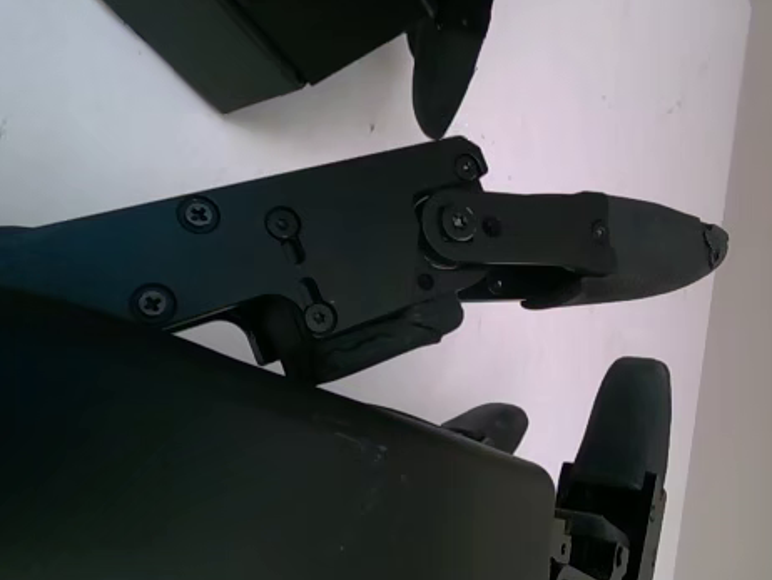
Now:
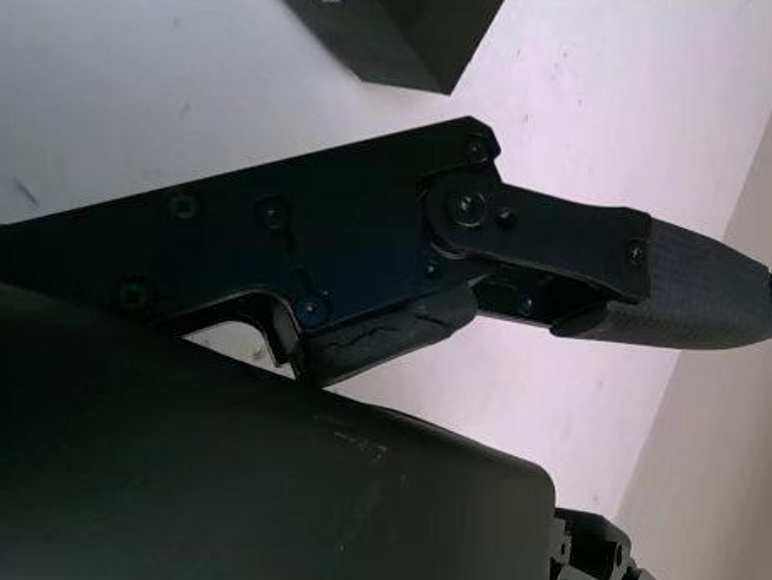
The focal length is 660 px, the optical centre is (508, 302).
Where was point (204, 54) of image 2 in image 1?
[73, 52]
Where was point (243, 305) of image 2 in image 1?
on the gripper
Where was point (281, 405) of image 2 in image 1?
on the gripper
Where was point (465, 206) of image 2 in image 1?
on the gripper
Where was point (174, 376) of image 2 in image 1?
on the gripper
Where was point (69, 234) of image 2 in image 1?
on the gripper
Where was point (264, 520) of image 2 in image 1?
on the gripper
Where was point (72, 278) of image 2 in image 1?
on the gripper
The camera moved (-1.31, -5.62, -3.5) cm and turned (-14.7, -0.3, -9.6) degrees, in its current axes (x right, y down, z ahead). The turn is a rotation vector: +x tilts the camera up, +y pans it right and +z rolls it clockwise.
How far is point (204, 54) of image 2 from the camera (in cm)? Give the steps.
In image 1: (73, 52)
Lens distortion: small
With the camera's turn undone = (73, 52) rotated by (14.7, 0.3, 9.6) degrees = (78, -252)
Disparity in y = -252 - 54 = -306 px
Pixels from centre = -252 - 302 = -554 px
Depth = (focal length * move down - pixels from centre * move ahead) / disparity = (660 * (-5.62) - (-554) * (-3.5)) / (-306) = (-3709.2 - 1939) / (-306) = -5648.2 / (-306) = 18.5 cm
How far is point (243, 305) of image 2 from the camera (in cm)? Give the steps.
In image 1: it moves with the camera, so can't triangulate
Depth by eye ~ 7.5 cm
